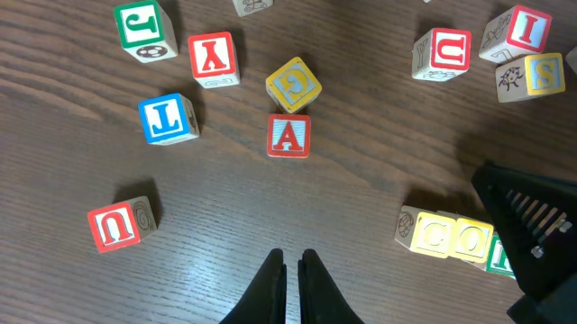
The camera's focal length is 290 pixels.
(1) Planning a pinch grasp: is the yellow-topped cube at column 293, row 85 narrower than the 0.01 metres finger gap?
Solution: no
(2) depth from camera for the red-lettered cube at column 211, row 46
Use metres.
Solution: 0.203 metres
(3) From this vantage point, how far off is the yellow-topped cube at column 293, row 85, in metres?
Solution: 0.207 metres
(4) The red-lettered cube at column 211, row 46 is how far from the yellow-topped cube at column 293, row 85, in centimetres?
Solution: 6.3 centimetres
